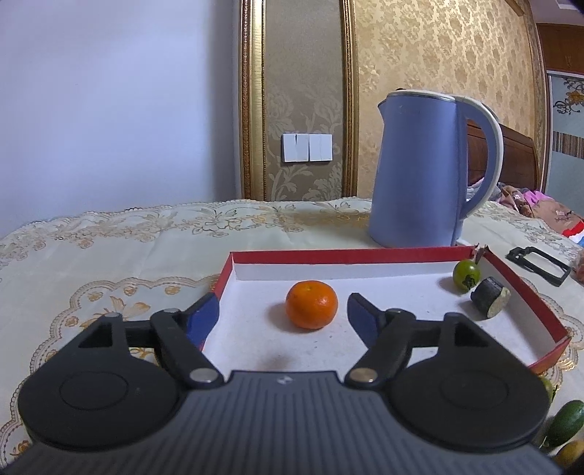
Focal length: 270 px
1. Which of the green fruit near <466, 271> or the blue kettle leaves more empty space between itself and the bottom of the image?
the blue kettle
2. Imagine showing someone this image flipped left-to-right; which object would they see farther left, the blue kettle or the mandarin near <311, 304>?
the blue kettle
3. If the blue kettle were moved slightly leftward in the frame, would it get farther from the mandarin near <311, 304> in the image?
no
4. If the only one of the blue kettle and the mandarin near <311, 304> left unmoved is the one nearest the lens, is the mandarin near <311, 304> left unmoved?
yes
